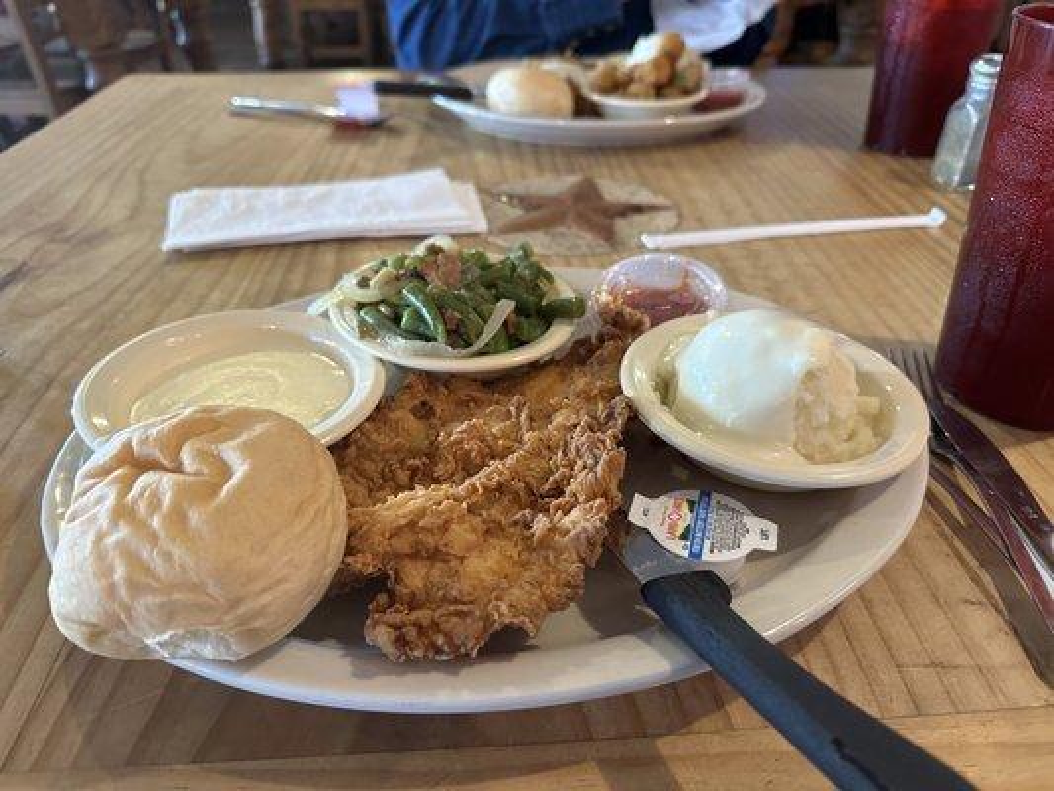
<question>How long is the napkin on background table seen at (323, 212) in actual size, in millimetres? No need to be exact. Say it as you would aloud.</question>
<answer>One hundred seventy millimetres.</answer>
<question>Find the distance between the fried chicken cutlet seen at (481, 499) and the white bowl seen at (208, 347). [millimetres] No need to be exact. Say it as you would aloud.</question>
<answer>One hundred sixty millimetres.</answer>
<question>How long is the white bowl seen at (208, 347), as best you can tell, in millimetres? No need to be exact. Say it as you would aloud.</question>
<answer>One hundred eighteen millimetres.</answer>
<question>what depth is the napkin on background table seen at (323, 212) at
[millimetres] No need to be exact. Say it as you would aloud.</question>
<answer>Six hundred ninety-six millimetres.</answer>
<question>How far would I have to move to get from the napkin on background table seen at (323, 212) to the white straw seen at (795, 230) in a straight line, in millimetres? No need to be exact. Say it as you would aloud.</question>
<answer>Two hundred fifty-nine millimetres.</answer>
